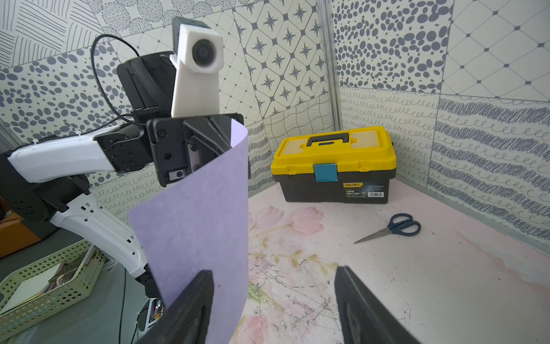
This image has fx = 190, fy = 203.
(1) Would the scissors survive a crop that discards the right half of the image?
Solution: no
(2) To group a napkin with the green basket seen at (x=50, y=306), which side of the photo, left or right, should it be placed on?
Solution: left
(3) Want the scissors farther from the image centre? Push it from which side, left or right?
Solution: left
